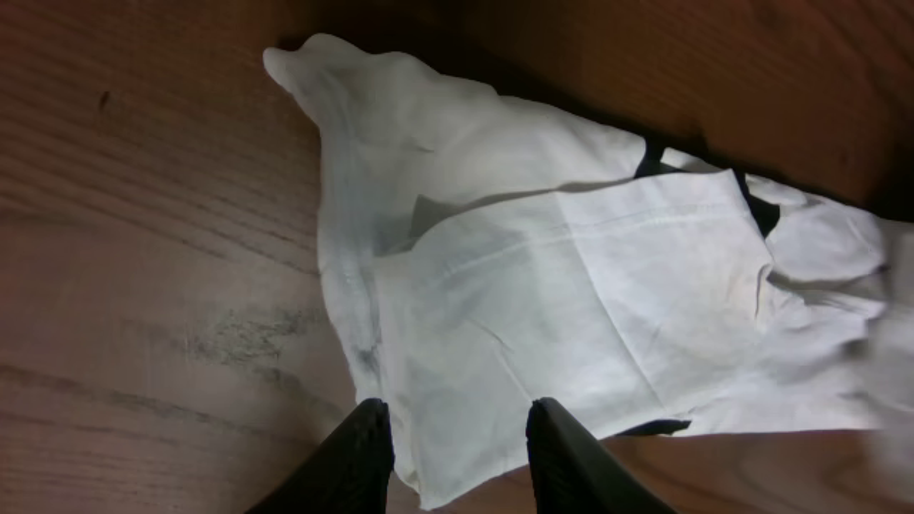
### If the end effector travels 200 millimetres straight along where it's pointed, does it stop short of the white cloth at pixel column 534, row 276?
No

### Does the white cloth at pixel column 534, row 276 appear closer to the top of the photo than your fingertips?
Yes

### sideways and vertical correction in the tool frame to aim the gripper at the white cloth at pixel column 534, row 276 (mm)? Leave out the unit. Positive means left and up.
-33, -26

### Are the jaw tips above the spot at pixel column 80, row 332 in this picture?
No

